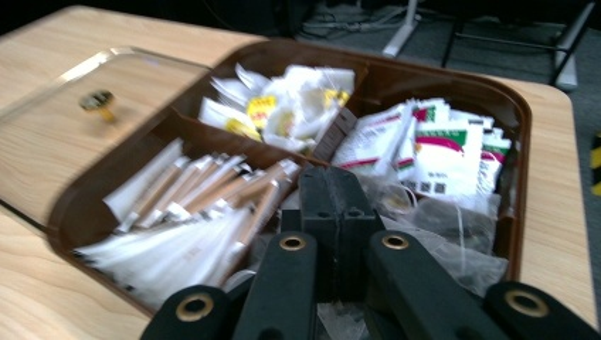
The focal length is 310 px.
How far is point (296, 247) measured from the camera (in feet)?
0.233

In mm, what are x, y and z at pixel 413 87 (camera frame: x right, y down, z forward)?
(103, -76, 276)

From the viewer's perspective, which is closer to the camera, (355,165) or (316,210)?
(316,210)

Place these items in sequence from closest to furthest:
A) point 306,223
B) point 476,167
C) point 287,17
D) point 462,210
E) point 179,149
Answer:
point 306,223 < point 462,210 < point 476,167 < point 179,149 < point 287,17

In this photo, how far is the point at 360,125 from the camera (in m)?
0.277

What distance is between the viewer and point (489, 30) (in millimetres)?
1650

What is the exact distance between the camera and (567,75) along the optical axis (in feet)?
4.419

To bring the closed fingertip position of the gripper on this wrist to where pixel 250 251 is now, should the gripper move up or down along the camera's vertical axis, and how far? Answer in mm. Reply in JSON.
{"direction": "down", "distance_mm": 38}

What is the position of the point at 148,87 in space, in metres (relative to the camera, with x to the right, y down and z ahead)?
(-0.189, -0.105, 0.382)

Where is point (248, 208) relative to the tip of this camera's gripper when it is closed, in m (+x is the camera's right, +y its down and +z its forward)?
(-0.040, 0.015, 0.077)

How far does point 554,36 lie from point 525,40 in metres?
0.155

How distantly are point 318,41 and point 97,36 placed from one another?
1.423 meters

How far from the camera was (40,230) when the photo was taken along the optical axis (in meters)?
0.250

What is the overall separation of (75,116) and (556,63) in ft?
6.044

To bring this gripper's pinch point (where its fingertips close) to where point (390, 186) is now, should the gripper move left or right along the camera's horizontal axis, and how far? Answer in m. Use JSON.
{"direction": "right", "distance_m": 0.046}

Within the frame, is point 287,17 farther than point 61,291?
Yes

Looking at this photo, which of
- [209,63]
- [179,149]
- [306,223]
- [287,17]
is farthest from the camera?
[287,17]

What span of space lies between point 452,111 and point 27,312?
0.347 meters

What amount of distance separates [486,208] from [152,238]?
0.644ft

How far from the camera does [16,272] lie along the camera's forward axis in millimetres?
227

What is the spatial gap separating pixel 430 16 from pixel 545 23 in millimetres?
578

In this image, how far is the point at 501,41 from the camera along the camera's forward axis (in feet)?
5.080

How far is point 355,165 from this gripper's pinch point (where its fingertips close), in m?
0.117

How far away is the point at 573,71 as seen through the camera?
135.9 centimetres

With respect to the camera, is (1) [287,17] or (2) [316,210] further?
(1) [287,17]

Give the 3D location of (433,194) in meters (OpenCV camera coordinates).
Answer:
(0.088, 0.016, 0.201)

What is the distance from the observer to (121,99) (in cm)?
36.7
